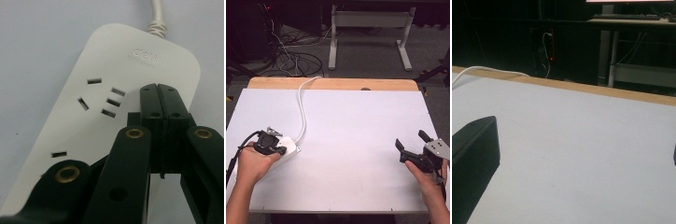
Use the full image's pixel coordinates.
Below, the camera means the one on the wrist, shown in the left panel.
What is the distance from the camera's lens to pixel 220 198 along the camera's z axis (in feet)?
0.162

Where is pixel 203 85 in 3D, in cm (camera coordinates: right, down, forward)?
(6.7, -1.9, 13.9)

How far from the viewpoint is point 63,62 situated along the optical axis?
0.153 meters

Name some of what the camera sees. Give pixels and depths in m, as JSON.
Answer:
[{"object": "white power strip", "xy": [131, 79], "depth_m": 0.112}]

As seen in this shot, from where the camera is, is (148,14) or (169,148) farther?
(148,14)

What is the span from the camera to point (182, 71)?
113mm

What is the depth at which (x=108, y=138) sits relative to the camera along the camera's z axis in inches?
4.17

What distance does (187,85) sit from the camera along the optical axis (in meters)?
0.111

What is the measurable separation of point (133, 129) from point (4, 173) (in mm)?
104

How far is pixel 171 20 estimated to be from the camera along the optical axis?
15.2 cm

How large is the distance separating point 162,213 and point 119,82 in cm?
8.6

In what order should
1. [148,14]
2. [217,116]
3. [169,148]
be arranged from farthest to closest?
1. [148,14]
2. [217,116]
3. [169,148]

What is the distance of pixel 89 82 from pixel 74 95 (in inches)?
0.42

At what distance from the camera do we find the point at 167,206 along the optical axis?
126 mm

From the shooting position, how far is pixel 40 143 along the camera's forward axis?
0.359 feet

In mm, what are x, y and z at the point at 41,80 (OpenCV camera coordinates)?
(-49, -22, 152)

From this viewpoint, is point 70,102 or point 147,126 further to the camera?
point 70,102

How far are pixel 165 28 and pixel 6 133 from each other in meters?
0.128
